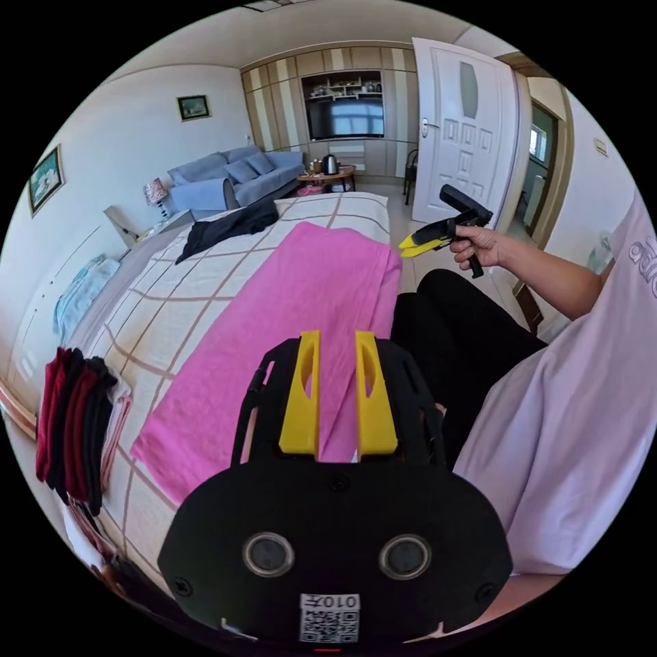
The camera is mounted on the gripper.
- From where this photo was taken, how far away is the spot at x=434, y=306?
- 0.363 m
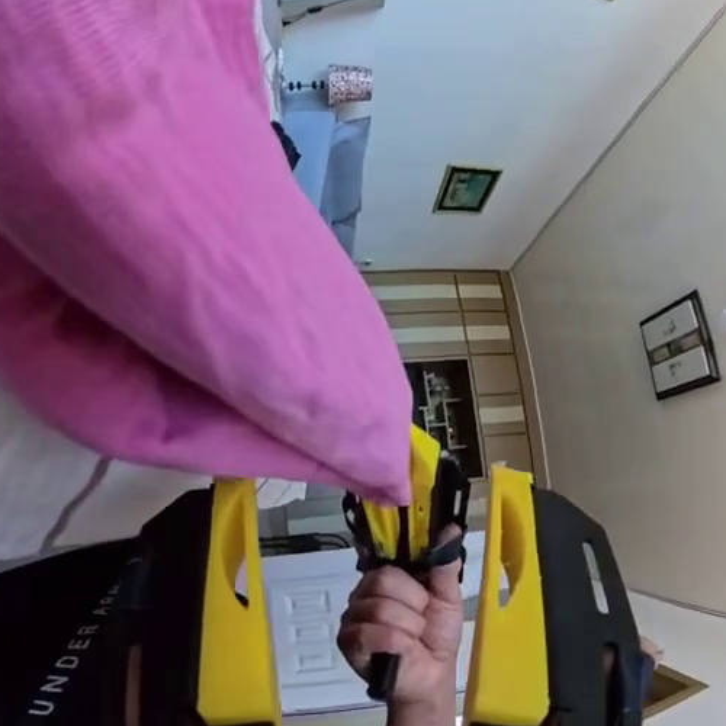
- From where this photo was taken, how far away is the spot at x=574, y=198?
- 3.255 m
